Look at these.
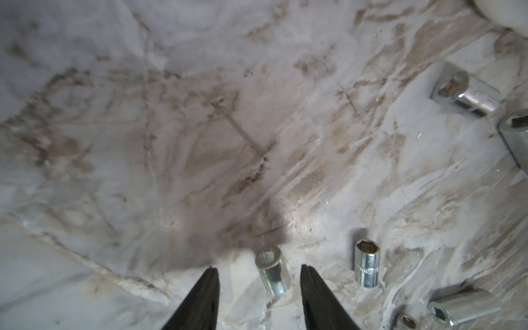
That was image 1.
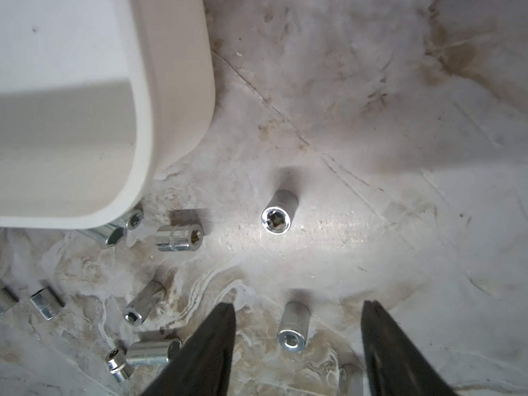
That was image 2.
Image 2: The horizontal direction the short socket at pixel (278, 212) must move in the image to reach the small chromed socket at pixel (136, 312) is left.
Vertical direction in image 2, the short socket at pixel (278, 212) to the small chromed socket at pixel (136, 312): down.
